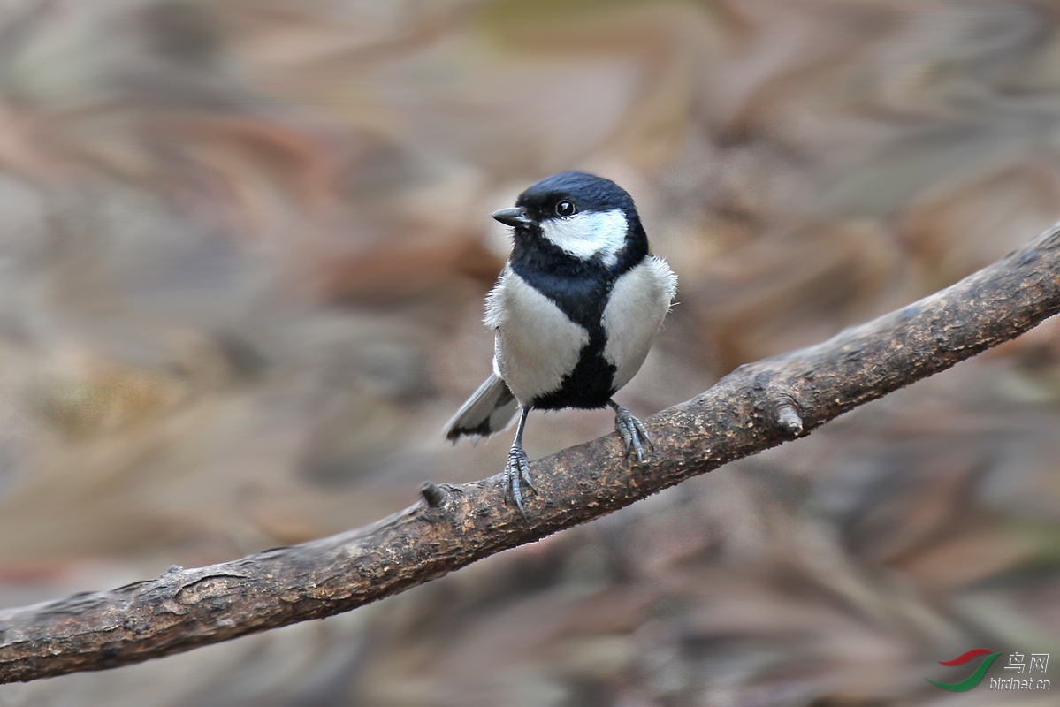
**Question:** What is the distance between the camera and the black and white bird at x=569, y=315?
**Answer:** About 27.0 centimeters

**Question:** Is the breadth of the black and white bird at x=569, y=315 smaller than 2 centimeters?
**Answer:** No

